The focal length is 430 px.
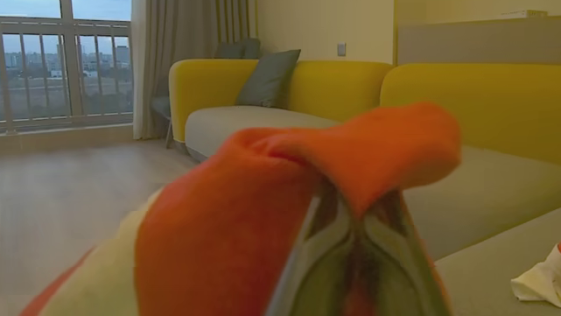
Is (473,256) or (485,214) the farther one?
(485,214)

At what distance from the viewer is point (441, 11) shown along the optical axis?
96.53 inches

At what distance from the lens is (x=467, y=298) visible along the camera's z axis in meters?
0.606

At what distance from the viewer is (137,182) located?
2607 mm

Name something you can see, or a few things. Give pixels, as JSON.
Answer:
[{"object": "fabric", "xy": [223, 256]}]

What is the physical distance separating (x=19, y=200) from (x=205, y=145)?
919mm

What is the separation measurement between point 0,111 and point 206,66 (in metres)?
1.692

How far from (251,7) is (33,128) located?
1975 millimetres

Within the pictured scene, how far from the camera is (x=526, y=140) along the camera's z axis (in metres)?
1.420

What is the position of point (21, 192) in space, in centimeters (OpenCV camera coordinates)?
(-133.2, 16.9, 252.5)

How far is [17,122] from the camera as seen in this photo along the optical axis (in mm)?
3631

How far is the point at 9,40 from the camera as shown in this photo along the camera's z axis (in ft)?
11.517

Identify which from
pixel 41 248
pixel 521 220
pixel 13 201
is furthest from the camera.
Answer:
pixel 13 201

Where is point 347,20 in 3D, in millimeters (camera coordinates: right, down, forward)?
(437, -932, 2806)

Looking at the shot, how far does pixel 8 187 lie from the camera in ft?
8.536

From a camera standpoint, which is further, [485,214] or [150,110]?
[150,110]

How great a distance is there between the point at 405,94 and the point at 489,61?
0.419m

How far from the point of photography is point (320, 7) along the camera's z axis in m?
3.039
